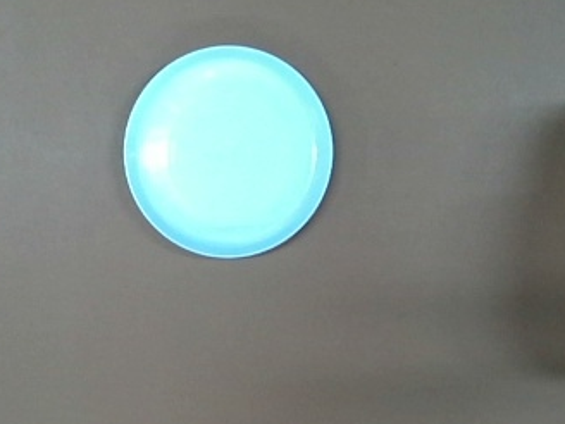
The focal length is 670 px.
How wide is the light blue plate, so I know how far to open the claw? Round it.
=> ~0.18 meters
